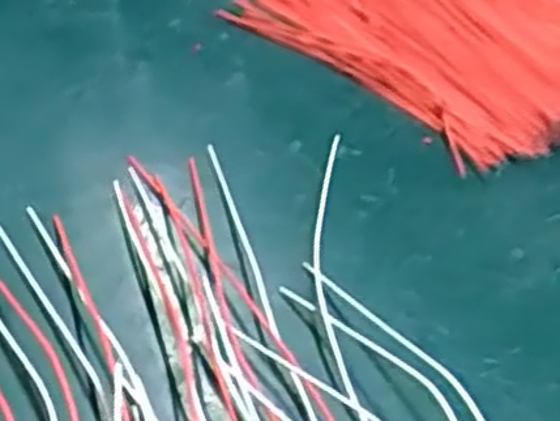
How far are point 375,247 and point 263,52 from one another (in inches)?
4.78

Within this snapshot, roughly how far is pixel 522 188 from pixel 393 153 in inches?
1.99

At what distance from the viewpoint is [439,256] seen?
1.057 feet

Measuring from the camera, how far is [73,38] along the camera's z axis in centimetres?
40.5

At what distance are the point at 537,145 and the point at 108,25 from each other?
0.189 metres

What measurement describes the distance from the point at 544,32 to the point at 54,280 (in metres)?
0.260

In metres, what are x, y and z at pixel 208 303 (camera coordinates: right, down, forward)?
(-0.022, 0.029, 0.283)

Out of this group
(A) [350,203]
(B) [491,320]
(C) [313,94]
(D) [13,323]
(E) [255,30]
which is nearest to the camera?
(D) [13,323]

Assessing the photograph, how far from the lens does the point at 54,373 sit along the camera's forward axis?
261 millimetres

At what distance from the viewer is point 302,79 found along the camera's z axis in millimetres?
393

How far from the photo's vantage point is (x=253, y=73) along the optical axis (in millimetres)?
386

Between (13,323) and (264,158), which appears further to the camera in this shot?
(264,158)

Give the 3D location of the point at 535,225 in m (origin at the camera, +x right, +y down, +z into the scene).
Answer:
(0.092, 0.006, 0.339)

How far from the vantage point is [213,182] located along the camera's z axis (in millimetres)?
330

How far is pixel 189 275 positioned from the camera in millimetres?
290

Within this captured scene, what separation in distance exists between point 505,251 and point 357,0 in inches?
6.81

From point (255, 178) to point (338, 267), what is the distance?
2.20 inches

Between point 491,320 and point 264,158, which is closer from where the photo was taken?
point 491,320

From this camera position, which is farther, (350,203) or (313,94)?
(313,94)

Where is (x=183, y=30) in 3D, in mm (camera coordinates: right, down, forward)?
(-43, -80, 416)

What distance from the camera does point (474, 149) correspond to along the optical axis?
0.368 meters

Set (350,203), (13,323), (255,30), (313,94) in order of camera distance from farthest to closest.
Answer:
(255,30) → (313,94) → (350,203) → (13,323)

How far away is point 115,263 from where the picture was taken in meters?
0.295
